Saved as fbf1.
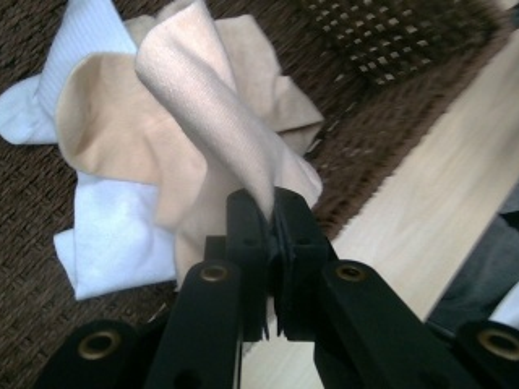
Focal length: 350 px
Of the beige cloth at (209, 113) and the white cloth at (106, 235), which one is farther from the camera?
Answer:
The white cloth
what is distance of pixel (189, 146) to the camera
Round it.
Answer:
22 cm
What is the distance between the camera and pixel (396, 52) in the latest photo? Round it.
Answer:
26 cm
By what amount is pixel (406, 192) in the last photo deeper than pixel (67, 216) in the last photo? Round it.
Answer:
10 cm
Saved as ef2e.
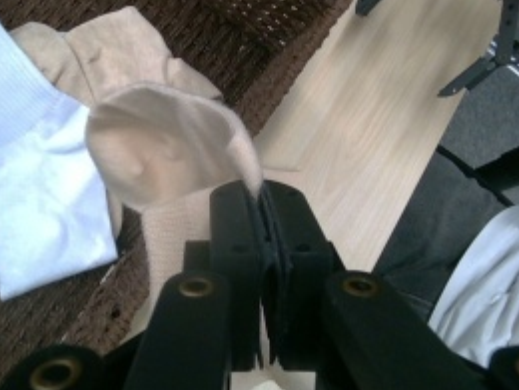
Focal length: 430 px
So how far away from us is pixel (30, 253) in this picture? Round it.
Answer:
27 cm
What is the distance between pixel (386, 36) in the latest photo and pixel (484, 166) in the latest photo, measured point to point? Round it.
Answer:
37 cm
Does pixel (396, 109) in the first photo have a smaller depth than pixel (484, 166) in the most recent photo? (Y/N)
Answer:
Y
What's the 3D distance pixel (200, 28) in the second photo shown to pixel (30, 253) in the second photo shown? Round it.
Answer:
22 cm
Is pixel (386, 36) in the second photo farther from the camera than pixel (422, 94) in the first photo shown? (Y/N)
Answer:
Y
